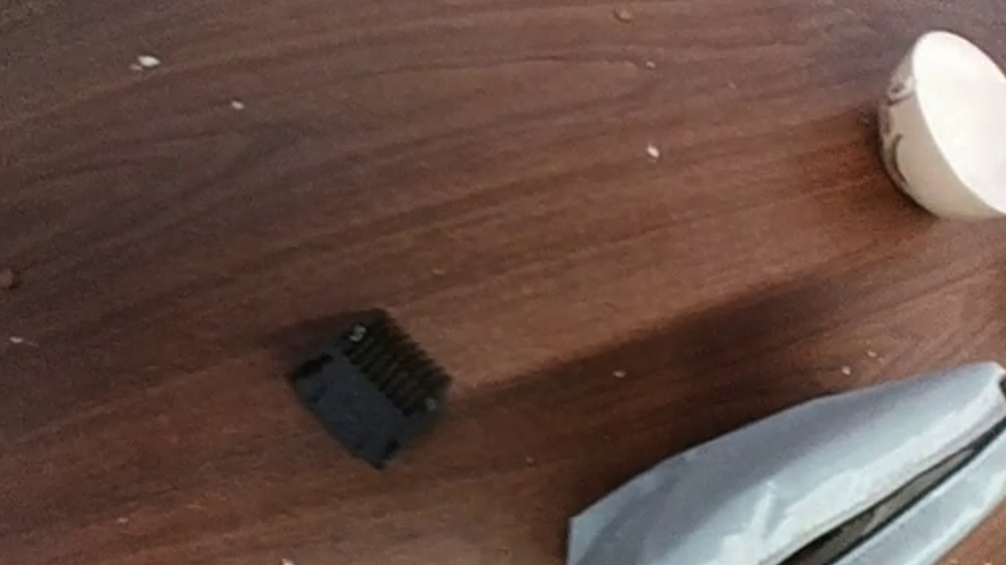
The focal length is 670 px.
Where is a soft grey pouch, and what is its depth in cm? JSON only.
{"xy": [772, 534], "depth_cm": 19.0}
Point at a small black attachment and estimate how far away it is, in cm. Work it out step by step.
Pixel: (374, 388)
Edges: (329, 344), (418, 433)
Apparent size = √((418 − 329)² + (433 − 344)²) = 126 px
Physical size ≈ 4.9 cm
Depth = focal length × physical size ÷ apparent size = 670 × 4.9 ÷ 126 = 26.1 cm
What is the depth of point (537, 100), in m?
0.313
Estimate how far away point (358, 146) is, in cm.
28.6
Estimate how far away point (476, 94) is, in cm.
30.6
